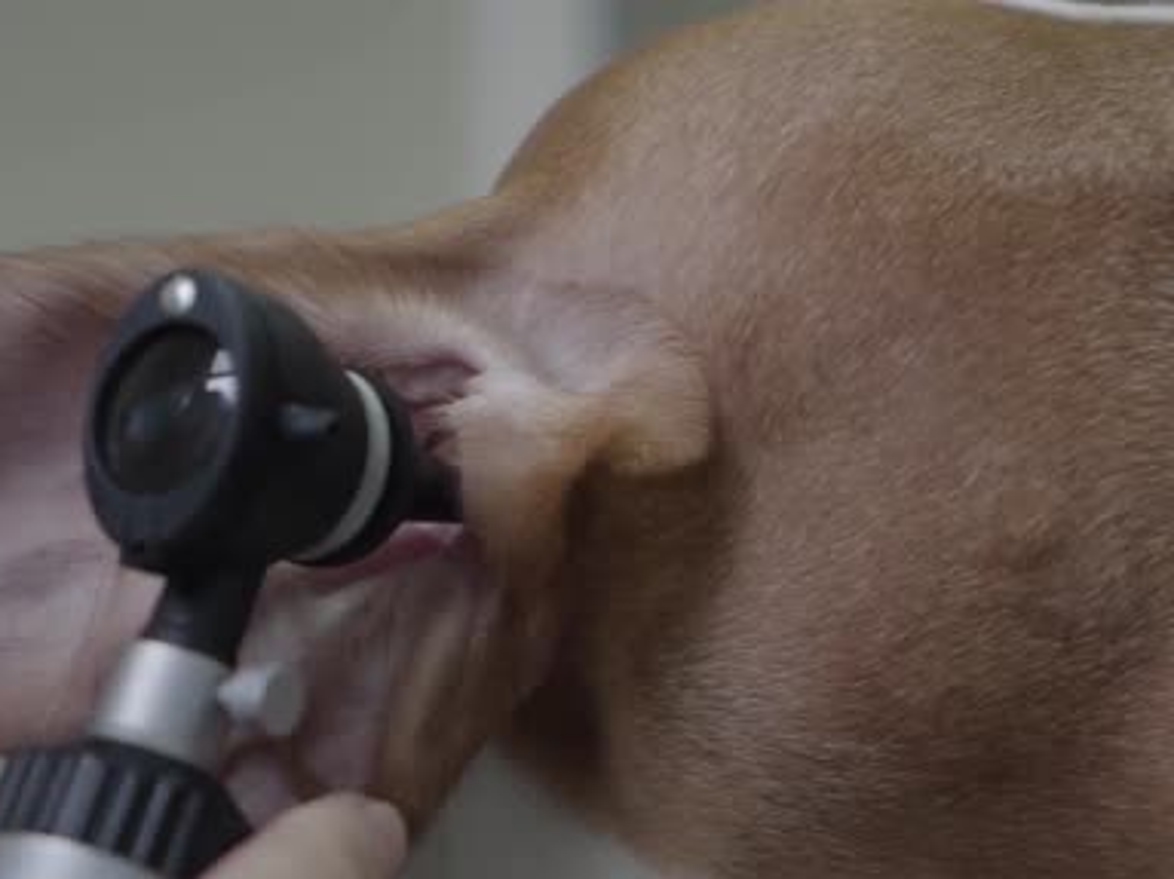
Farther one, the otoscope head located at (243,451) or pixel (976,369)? pixel (976,369)
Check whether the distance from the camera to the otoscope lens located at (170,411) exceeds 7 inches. yes
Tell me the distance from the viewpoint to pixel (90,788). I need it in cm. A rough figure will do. 31 centimeters
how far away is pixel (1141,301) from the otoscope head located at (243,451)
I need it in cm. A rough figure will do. 16 centimeters
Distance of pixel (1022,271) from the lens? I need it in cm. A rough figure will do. 42 centimeters
